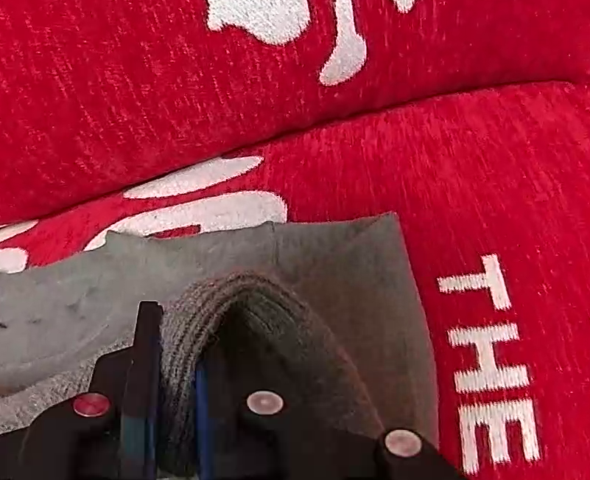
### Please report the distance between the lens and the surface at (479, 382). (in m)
roughly 0.178 metres

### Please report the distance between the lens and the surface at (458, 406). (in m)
roughly 0.174 metres

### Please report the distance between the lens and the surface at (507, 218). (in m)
roughly 0.225 metres

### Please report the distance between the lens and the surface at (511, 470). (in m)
roughly 0.151 metres

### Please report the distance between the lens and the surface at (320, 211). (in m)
roughly 0.261 metres

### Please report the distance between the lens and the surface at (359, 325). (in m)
roughly 0.189 metres

